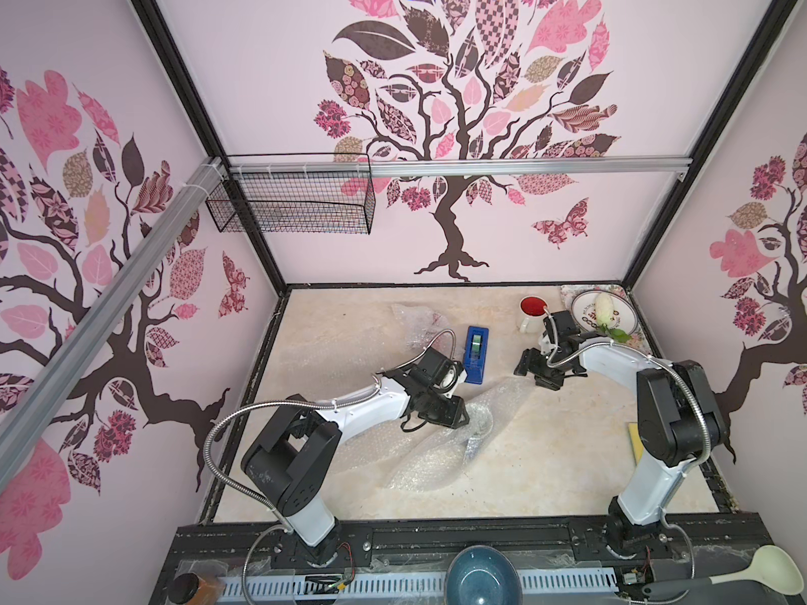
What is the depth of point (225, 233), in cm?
87.4
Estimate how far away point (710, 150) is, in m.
0.899
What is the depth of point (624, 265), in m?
1.262
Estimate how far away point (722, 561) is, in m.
0.732
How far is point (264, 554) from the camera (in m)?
0.747
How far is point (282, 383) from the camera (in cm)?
99.6
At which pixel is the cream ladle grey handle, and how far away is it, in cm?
(774, 568), 71.4 cm
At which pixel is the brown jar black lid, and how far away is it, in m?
(196, 592), 0.631 m
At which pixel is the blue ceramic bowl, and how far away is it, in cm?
(478, 575), 71.0 cm
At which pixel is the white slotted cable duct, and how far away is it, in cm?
(413, 583), 71.4 cm
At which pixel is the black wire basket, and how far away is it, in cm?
(325, 202), 80.6 cm
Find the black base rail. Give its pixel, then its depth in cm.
(723, 550), 74.5 cm
